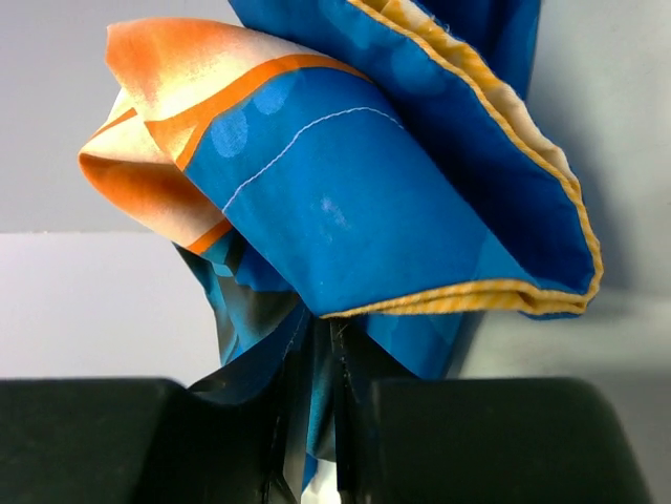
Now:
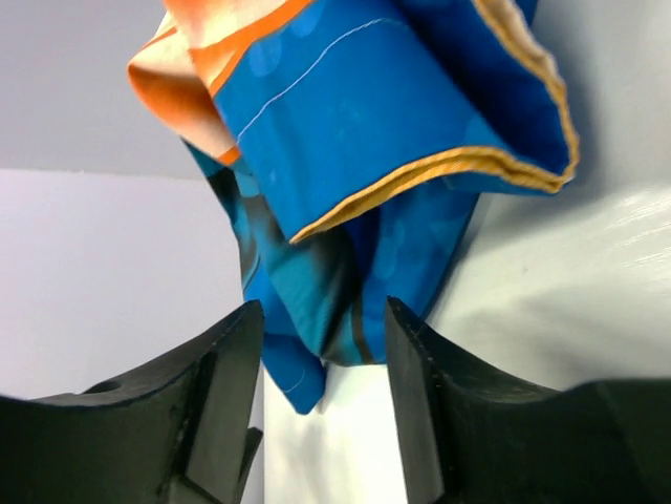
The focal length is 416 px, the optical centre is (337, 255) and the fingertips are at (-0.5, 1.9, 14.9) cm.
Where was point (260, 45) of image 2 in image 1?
[222, 121]
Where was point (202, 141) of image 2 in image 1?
[167, 230]
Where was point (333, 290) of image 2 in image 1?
[323, 382]
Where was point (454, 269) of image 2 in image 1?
[459, 354]
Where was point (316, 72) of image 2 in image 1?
[290, 158]
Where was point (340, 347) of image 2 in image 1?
[333, 445]
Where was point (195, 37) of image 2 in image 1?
[150, 108]
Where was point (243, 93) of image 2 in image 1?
[213, 172]
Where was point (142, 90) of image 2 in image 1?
[95, 179]
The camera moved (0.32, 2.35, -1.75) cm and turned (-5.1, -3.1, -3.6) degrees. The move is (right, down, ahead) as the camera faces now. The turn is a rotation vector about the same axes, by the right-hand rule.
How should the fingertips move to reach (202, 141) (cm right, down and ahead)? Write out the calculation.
Same point in image 1: (167, 230)
Lens distortion: small
With the camera's turn undone = (167, 230) rotated by (5.1, 3.1, 3.6) degrees = (194, 184)
Shift in y = 184 - 141 = 43 px
Pixels from centre = 184 - 255 = -71 px
Depth = (focal length × move down - pixels from centre × move ahead) / shift = (416 × 2.35 - (-71) × (-1.75)) / 43 = (977.6 - 124.25) / 43 = 853.35 / 43 = 19.8 cm
Right of the camera = (x - centre x) × depth / focal length = (202 - 337) × 19.8 / 416 = -6.4 cm
Down from the camera = (y - centre y) × depth / focal length = (141 - 255) × 19.8 / 416 = -5.4 cm
From the fingertips = (right, down, depth) - fingertips = (-6.4, -5.4, 19.8) - (-0.5, 1.9, 14.9) = (-5.9, -7.3, 4.9) cm
Between the fingers? no
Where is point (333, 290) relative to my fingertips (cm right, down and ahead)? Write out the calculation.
Same point in image 1: (323, 382)
Lens distortion: small
With the camera's turn undone = (323, 382) rotated by (5.1, 3.1, 3.6) degrees = (339, 342)
Shift in y = 342 - 290 = 52 px
Pixels from centre = 342 - 255 = 87 px
Depth = (focal length × move down - pixels from centre × move ahead) / shift = (416 × 2.35 - 87 × (-1.75)) / 52 = (977.6 - (-152.25)) / 52 = 1129.85 / 52 = 21.7 cm
Right of the camera = (x - centre x) × depth / focal length = (333 - 337) × 21.7 / 416 = -0.2 cm
Down from the camera = (y - centre y) × depth / focal length = (290 - 255) × 21.7 / 416 = 1.8 cm
From the fingertips = (right, down, depth) - fingertips = (-0.2, 1.8, 21.7) - (-0.5, 1.9, 14.9) = (0.3, -0.1, 6.8) cm
Between the fingers? no
